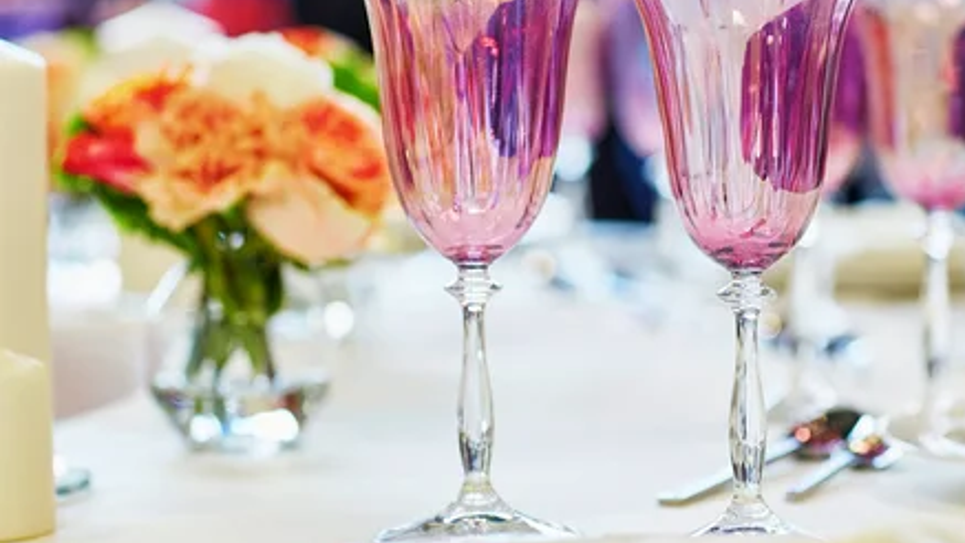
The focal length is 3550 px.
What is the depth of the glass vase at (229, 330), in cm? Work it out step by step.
Edges: (239, 228), (239, 454)
Real size parallel to the image plane ≈ 9.6 cm
Size in the image = 454 - 228 = 226 px
Distance from the camera = focal length · real size / size in the image = 3550 · 9.6 / 226 = 150.8 cm
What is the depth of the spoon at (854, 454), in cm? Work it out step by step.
Edges: (795, 501), (880, 417)
Real size parallel to the image plane ≈ 4.8 cm
Size in the image = √((880 - 795)² + (501 - 417)²) = 120 px
Distance from the camera = focal length · real size / size in the image = 3550 · 4.8 / 120 = 142.0 cm
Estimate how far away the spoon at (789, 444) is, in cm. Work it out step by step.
Edges: (668, 506), (860, 411)
Real size parallel to the image plane ≈ 8.9 cm
Size in the image = √((860 - 668)² + (506 - 411)²) = 214 px
Distance from the camera = focal length · real size / size in the image = 3550 · 8.9 / 214 = 147.6 cm
